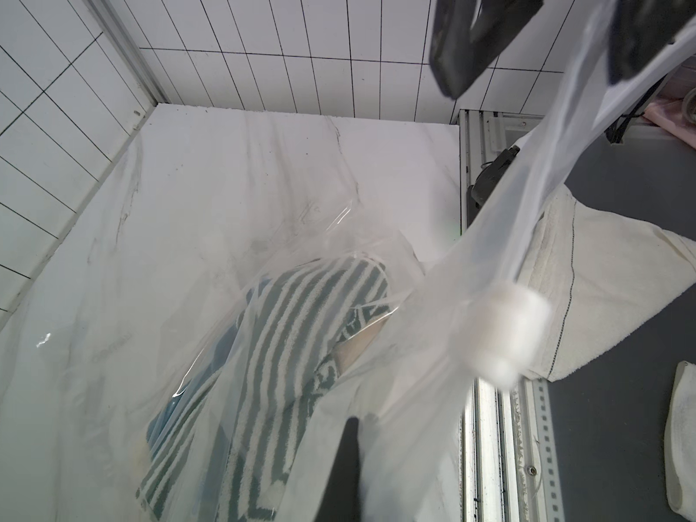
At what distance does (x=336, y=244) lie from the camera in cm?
48.5

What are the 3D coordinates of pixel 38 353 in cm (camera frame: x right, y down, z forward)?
(-44.9, 12.6, 43.0)

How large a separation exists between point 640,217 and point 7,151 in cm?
101.9

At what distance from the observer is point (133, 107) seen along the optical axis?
657 millimetres

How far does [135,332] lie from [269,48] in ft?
1.77

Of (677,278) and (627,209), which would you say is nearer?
(677,278)

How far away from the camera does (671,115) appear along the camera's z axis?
0.55 meters

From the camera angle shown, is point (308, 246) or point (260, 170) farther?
point (260, 170)

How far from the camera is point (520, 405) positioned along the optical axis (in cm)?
36.9

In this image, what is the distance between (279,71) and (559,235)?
0.60 m

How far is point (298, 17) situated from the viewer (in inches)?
20.98

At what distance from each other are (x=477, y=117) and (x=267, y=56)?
0.44 metres

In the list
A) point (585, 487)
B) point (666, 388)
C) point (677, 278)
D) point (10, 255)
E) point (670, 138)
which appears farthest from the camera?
point (670, 138)

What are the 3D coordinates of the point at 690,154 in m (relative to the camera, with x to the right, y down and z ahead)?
(0.635, -0.185, 0.532)

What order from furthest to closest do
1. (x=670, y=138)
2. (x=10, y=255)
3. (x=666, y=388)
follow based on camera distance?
(x=670, y=138) > (x=10, y=255) > (x=666, y=388)

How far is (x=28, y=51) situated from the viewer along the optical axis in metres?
0.48

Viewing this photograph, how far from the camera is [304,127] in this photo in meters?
0.62

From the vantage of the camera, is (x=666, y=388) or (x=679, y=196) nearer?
(x=666, y=388)

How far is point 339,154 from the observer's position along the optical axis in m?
0.57

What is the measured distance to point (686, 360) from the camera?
1.248 feet

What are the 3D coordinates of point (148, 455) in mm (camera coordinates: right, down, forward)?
(-246, 225, 364)

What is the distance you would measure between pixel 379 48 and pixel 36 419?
75.4 centimetres

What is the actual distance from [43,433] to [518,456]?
59.7cm
